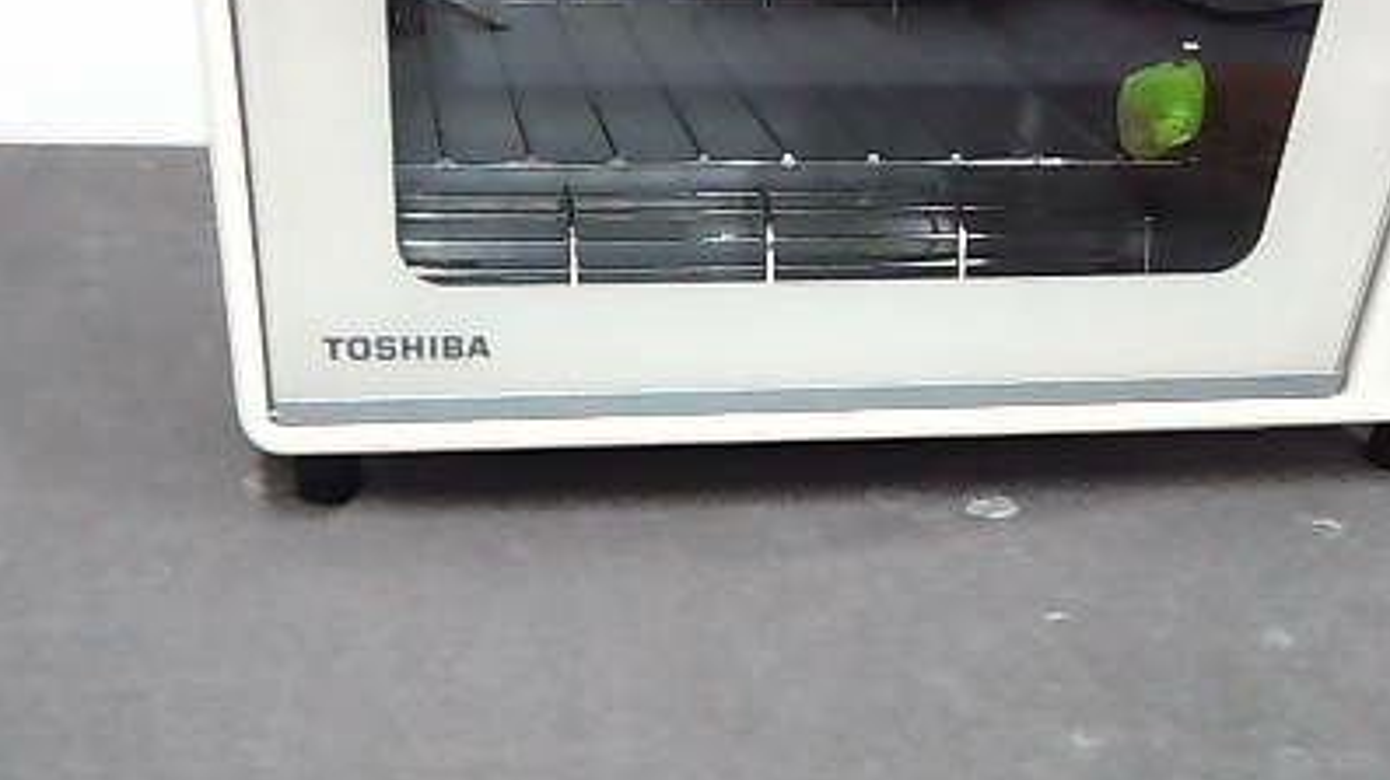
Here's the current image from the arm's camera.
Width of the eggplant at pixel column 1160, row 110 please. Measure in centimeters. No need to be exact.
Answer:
about 2 centimeters
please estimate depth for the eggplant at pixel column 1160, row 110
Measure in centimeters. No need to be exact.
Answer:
about 40 centimeters
